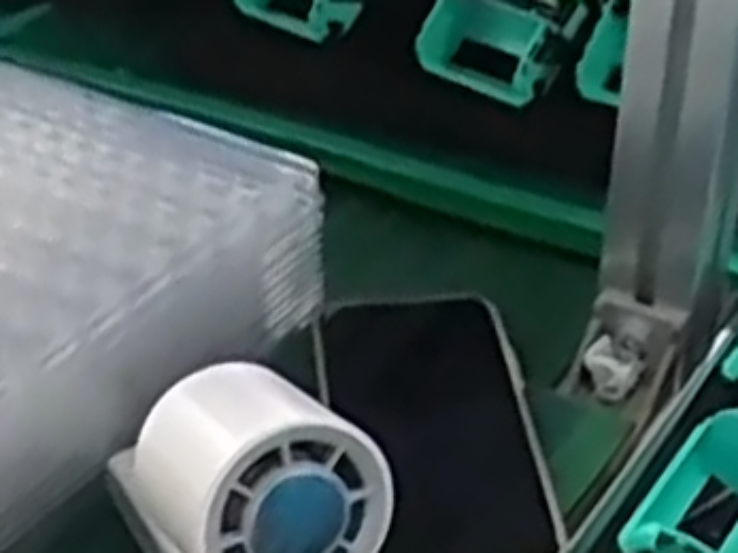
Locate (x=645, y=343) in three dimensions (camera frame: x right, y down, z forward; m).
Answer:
(0.109, 0.027, 0.576)

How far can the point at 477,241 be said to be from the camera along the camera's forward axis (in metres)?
0.688

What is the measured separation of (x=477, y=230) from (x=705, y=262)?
0.510 feet

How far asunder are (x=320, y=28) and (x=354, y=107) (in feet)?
0.157

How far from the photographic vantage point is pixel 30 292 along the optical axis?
0.518 meters

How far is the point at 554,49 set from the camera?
70.7 centimetres

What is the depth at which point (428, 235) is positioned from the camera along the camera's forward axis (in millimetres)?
687

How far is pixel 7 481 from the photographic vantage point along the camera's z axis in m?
0.479

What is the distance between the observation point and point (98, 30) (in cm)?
87.7

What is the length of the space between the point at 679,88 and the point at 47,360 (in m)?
0.248

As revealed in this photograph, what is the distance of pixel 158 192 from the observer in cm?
57.1

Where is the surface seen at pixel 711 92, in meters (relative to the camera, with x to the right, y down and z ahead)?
(0.121, -0.065, 0.523)

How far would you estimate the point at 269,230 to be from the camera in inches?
22.92

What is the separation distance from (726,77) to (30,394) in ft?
0.881

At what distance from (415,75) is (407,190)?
6.8 cm

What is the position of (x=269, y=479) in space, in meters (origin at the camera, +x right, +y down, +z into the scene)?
(-0.028, 0.057, 0.398)

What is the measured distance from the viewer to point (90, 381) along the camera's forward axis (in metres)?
0.507
